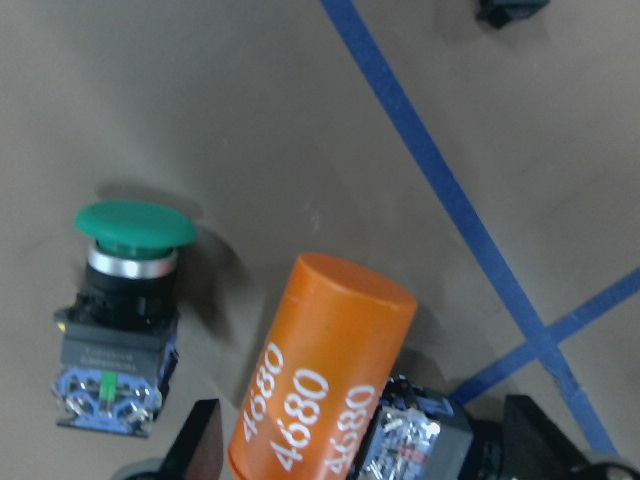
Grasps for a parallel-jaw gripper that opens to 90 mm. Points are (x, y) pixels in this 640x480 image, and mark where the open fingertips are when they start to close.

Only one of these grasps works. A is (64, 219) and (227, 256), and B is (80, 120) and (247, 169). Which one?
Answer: A

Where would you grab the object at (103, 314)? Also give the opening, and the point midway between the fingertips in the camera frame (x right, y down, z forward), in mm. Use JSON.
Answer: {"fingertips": [[47, 291], [209, 320]], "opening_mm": 61, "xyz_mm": [-74, 25, 179]}

